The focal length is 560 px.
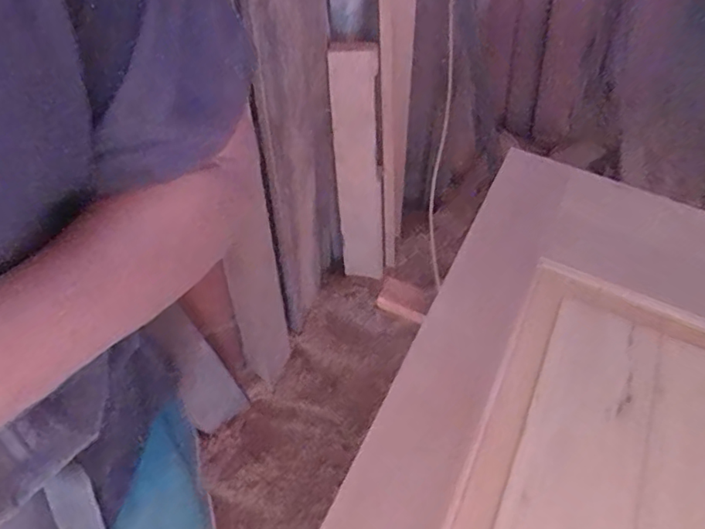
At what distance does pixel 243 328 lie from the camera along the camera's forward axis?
1.22m

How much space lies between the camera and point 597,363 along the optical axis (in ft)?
2.05

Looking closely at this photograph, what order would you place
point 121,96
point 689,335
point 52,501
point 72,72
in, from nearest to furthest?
1. point 72,72
2. point 121,96
3. point 52,501
4. point 689,335

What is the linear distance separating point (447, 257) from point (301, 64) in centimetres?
65.2

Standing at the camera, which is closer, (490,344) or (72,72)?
(72,72)

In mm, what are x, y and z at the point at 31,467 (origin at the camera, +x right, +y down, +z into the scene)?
(-171, 108, 301)

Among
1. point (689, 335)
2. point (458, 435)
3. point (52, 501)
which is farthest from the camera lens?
point (689, 335)

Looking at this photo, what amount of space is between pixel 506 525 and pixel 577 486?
0.09m

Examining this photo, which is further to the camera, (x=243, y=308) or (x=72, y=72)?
(x=243, y=308)

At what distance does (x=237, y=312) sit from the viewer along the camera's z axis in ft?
3.91

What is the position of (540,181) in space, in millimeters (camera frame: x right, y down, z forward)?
(278, -123, 832)

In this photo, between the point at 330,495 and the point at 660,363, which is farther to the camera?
the point at 330,495

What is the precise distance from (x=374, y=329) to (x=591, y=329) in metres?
0.90

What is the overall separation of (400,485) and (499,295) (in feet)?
0.96

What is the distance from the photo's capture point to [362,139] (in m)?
1.28

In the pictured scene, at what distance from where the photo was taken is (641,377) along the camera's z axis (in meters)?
0.61

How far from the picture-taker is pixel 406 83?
4.065 feet

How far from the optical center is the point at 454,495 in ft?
1.68

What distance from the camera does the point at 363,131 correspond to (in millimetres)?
1269

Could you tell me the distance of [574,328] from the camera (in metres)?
0.66

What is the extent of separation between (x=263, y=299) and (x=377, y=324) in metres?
0.41

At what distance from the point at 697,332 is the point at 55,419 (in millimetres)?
615

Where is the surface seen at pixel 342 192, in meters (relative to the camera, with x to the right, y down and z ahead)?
(-0.023, -0.175, 1.367)
